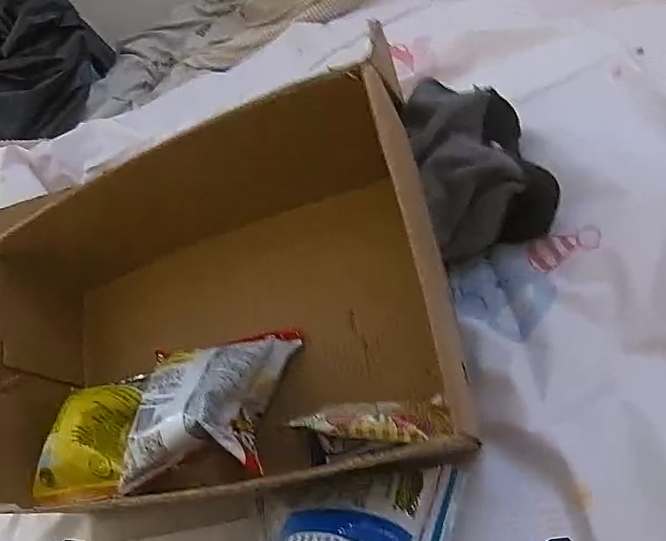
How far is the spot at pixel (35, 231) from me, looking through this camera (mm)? 317
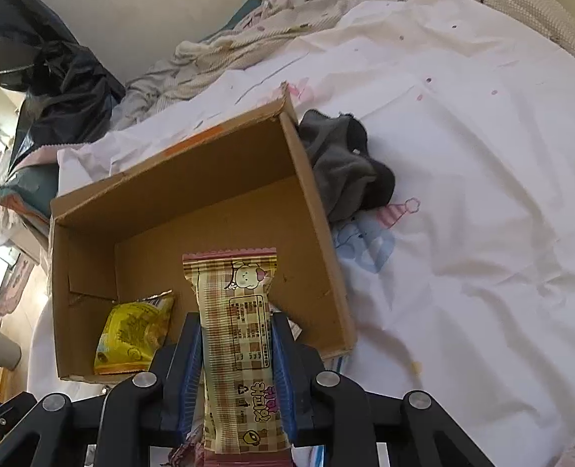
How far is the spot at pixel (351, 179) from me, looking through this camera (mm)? 304
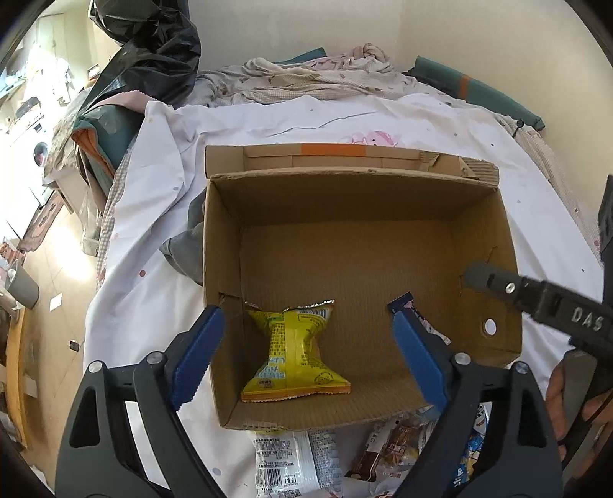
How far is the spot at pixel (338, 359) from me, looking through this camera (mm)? 223
